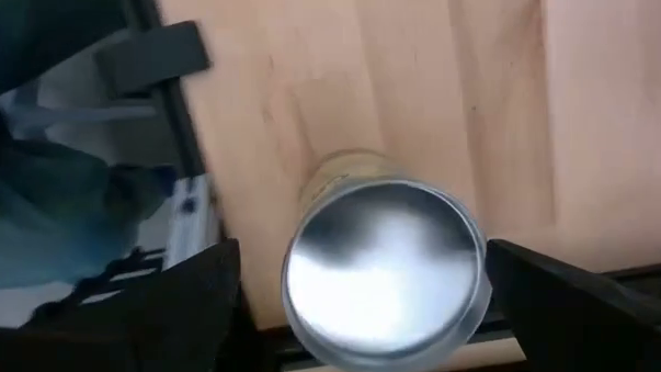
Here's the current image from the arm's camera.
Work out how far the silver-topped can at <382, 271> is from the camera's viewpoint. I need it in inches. ~4.5 inches
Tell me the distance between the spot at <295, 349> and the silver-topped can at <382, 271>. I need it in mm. ~132 millimeters
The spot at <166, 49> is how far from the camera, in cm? ~18.9 centimeters
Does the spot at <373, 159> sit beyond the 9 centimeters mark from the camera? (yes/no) Yes
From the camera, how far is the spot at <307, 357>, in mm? ~219 millimeters
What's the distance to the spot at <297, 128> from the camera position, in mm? ~201 millimeters
